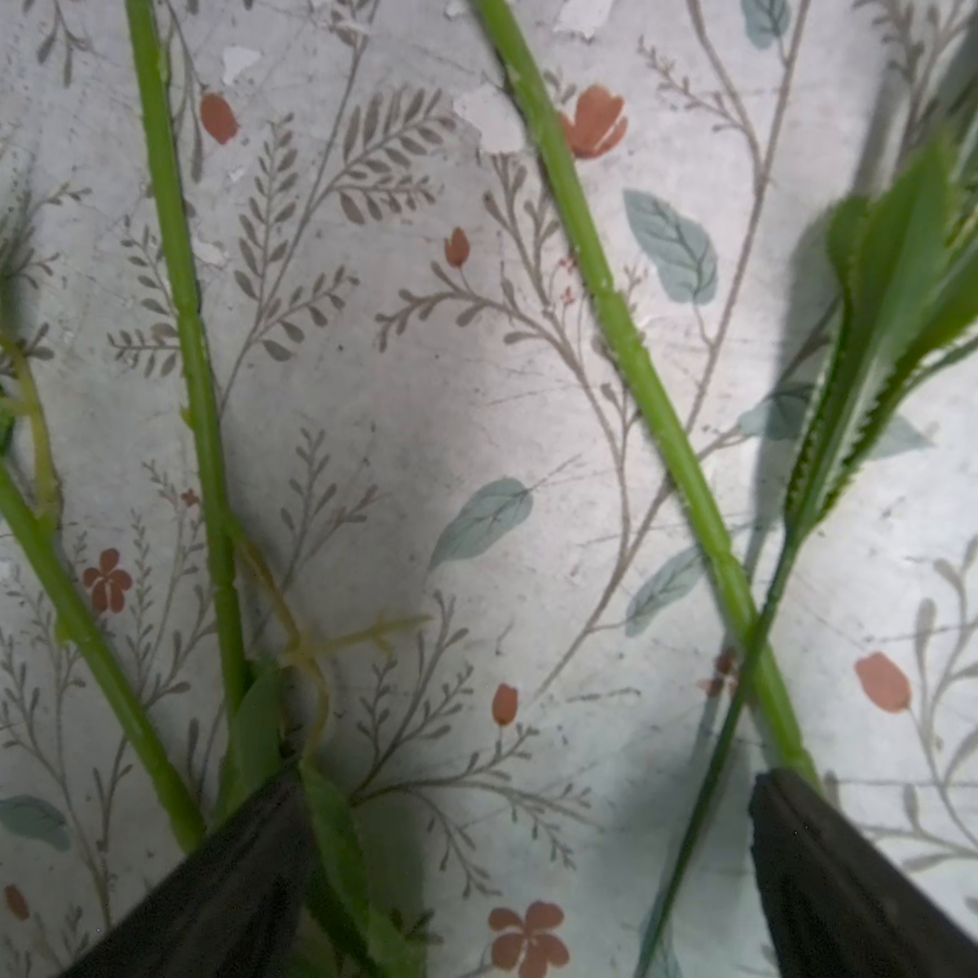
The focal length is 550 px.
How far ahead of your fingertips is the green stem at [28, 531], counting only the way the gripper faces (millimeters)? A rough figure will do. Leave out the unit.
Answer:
45
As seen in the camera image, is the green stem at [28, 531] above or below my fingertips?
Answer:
above
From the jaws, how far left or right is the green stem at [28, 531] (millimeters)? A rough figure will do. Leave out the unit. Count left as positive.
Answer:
113
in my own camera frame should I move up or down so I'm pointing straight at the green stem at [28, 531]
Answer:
up
